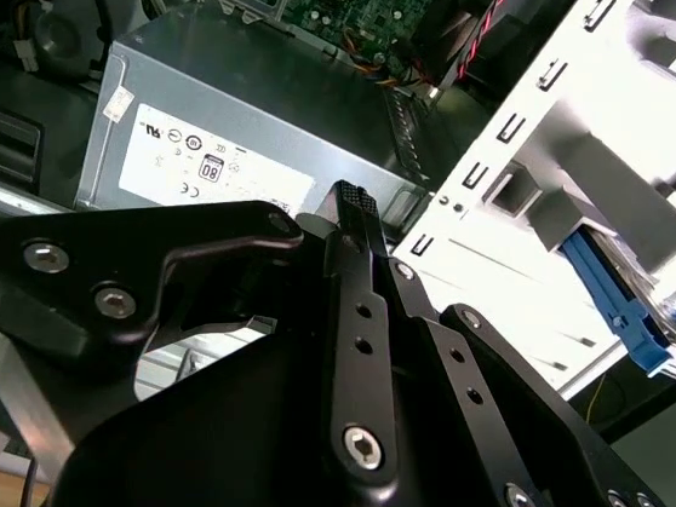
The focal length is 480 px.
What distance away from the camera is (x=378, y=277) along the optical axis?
12.6cm

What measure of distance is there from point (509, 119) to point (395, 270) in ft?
0.287

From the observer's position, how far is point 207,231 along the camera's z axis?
98mm

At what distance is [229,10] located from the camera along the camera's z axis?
0.270 m

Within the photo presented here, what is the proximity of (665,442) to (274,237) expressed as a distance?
7.022 feet

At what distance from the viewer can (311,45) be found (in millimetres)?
306

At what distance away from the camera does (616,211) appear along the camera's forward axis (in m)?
0.298

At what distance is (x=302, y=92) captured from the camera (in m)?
0.230

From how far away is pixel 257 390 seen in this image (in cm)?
7.6

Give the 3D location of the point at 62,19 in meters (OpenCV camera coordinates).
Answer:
(-0.182, -0.155, 0.304)

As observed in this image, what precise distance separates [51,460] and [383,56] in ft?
0.978

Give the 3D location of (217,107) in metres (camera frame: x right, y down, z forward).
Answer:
(-0.048, -0.059, 0.189)

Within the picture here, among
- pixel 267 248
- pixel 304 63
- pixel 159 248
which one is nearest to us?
pixel 159 248

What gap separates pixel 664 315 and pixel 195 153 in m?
0.280

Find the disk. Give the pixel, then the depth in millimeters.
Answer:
[614,305], 303 millimeters

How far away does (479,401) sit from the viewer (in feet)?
0.285

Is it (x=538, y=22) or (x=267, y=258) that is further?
(x=538, y=22)

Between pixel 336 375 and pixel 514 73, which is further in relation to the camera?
pixel 514 73
